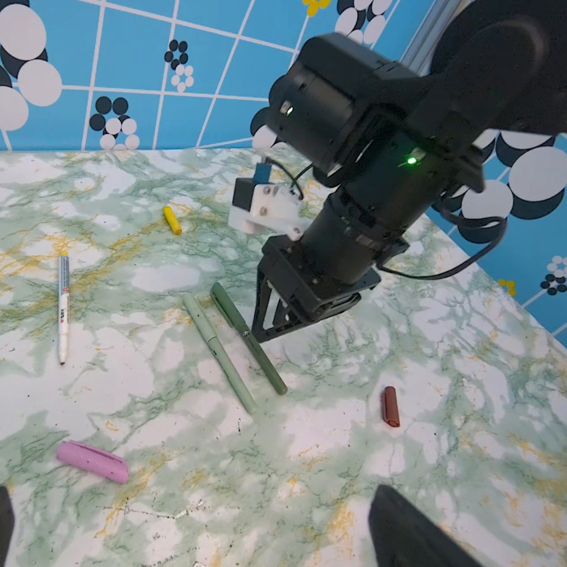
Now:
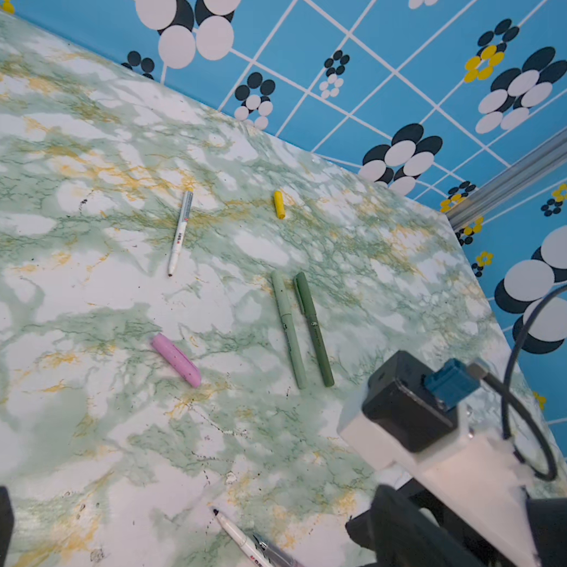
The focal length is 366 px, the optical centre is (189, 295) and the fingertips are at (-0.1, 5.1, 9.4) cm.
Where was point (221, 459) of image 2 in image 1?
[181, 553]
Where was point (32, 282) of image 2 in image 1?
out of view
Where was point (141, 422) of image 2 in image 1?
[68, 564]
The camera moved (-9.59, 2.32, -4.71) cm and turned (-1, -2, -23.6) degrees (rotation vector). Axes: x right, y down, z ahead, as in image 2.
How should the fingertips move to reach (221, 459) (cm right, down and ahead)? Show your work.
Match in image 1: (181, 553)
Lens distortion: small
Without the rotation = (181, 553) rotated by (1, 2, 23.6) degrees = (94, 521)
Disparity in x = 94 - 221 = -127 px
Pixels from centre = 94 - 189 = -95 px
Depth = (focal length * move right - pixels from centre * move ahead) / disparity = (366 * (-9.59) - (-95) * (-4.71)) / (-127) = (-3509.94 - 447.45) / (-127) = -3957.39 / (-127) = 31.2 cm
Right of the camera ~ 2.8 cm
Down from the camera ~ 13.2 cm
From the fingertips = (right, down, depth) - fingertips = (2.8, 13.2, 31.2) - (-0.1, 5.1, 9.4) = (2.9, 8.1, 21.8) cm
Would closing now pinch that exact spot? no
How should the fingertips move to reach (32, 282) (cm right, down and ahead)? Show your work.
Match in image 1: out of view, so can't triangulate
Depth ~ 31.6 cm
Right of the camera = (x - centre x) * depth / focal length = (32 - 189) * 31.6 / 366 = -13.6 cm
Down from the camera = (y - centre y) * depth / focal length = (282 - 295) * 31.6 / 366 = -1.1 cm
From the fingertips = (right, down, depth) - fingertips = (-13.6, -1.1, 31.6) - (-0.1, 5.1, 9.4) = (-13.5, -6.2, 22.2) cm
Would closing now pinch that exact spot? no
